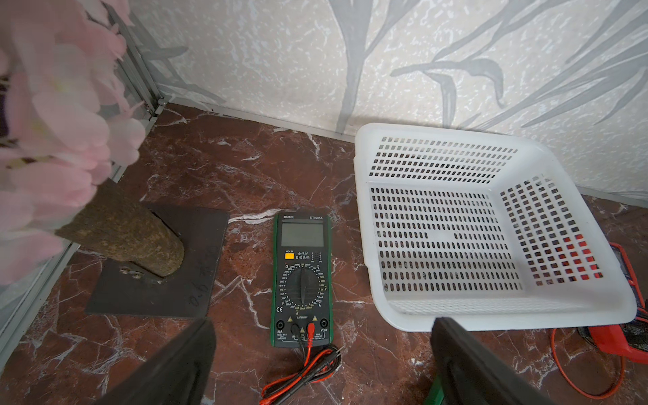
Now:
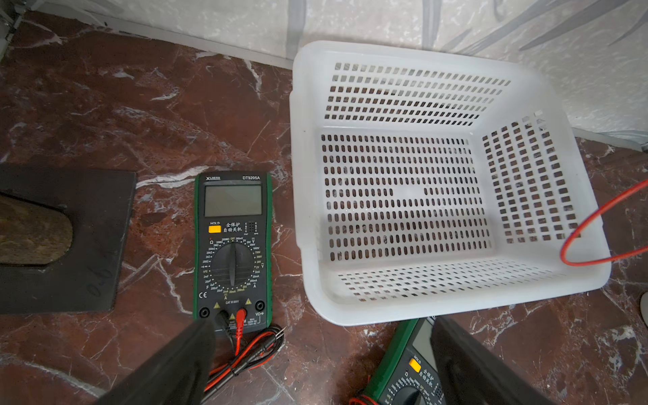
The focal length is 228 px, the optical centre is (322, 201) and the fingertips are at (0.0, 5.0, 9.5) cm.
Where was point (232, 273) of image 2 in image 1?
[303, 292]
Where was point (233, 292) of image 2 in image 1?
[303, 309]
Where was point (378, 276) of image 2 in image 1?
[425, 305]
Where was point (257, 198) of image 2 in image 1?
[320, 234]
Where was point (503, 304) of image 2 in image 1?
[539, 327]
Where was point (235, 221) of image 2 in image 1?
[304, 251]
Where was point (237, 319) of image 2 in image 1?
[307, 332]
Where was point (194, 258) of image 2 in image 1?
[272, 279]
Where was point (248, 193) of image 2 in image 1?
[313, 229]
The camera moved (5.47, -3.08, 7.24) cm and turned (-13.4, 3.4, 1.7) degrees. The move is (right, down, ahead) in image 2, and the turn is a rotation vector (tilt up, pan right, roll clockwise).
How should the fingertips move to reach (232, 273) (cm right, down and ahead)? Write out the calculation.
Same point in image 1: (303, 292)
Lens distortion: small
Corrected for the turn = (303, 292) rotated by (13.4, -3.4, -1.7) degrees = (293, 236)
Shift in x = 293 - 232 = 61 px
Pixels from centre = 293 - 322 = -29 px
Depth = (focal length * move right - pixels from centre * move ahead) / shift = (228 * 5.47 - (-29) * 7.24) / 61 = (1247.16 - (-209.96)) / 61 = 1457.12 / 61 = 23.9 cm
Right of the camera ≈ -9.4 cm
Down from the camera ≈ 7.1 cm
From the fingertips = (right, down, depth) - fingertips = (-9.4, 7.1, 23.9) - (0.0, 5.0, 9.5) = (-9.4, 2.1, 14.4) cm
Is that point where the fingertips would close? no
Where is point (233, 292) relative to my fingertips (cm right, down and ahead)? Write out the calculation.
Same point in image 1: (303, 309)
Lens distortion: small
Corrected for the turn = (303, 309) rotated by (13.4, -3.4, -1.7) degrees = (293, 250)
Shift in x = 293 - 233 = 60 px
Pixels from centre = 293 - 322 = -29 px
Depth = (focal length * move right - pixels from centre * move ahead) / shift = (228 * 5.47 - (-29) * 7.24) / 60 = (1247.16 - (-209.96)) / 60 = 1457.12 / 60 = 24.3 cm
Right of the camera ≈ -9.5 cm
Down from the camera ≈ 9.1 cm
From the fingertips = (right, down, depth) - fingertips = (-9.5, 9.1, 24.3) - (0.0, 5.0, 9.5) = (-9.5, 4.1, 14.8) cm
Is that point where the fingertips would close? no
